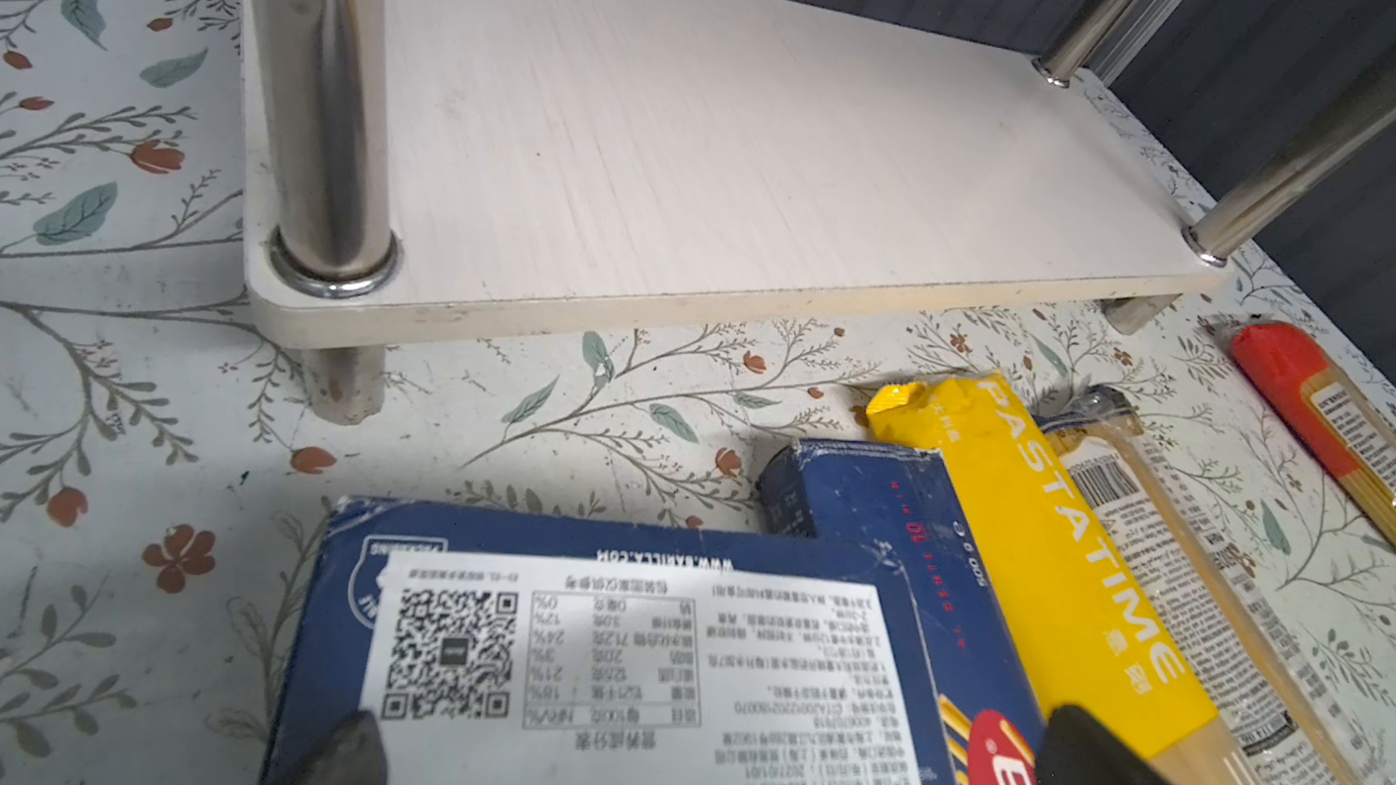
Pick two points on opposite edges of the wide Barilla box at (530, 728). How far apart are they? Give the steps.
Actual size ~ 13.7 cm
Endpoints: (275, 728), (942, 728)
Size in pixels = 942 - 275 = 667 px
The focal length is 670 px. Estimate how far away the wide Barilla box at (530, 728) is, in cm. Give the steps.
Depth = focal length * actual size / size in pixels = 670 * 13.7 / 667 = 13.8 cm
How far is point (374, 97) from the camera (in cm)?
14.3
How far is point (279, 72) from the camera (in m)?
0.131
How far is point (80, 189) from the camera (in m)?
0.229
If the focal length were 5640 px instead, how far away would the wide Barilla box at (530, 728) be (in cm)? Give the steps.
Depth = focal length * actual size / size in pixels = 5640 * 13.7 / 667 = 115.8 cm
